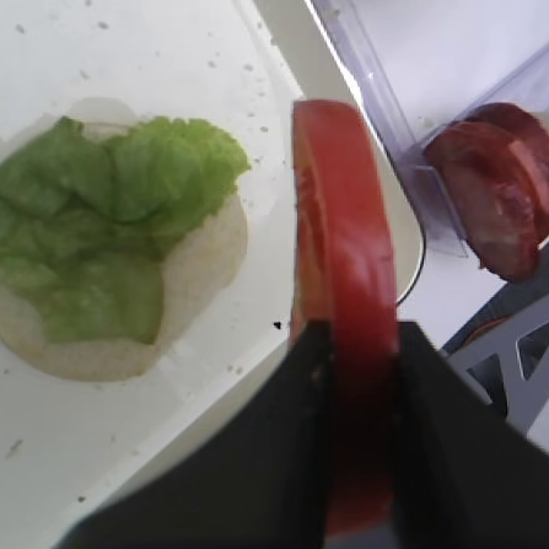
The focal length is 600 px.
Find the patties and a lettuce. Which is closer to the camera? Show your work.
Patties: pixel (493, 194), depth ≈ 23.2 cm
Lettuce: pixel (93, 222), depth ≈ 18.9 cm
Compare the depths: 18.9 < 23.2
Closer: lettuce
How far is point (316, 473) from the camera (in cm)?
8.2
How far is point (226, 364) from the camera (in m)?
0.251
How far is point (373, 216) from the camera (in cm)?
10.3
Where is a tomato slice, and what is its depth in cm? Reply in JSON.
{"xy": [343, 342], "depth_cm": 10.0}
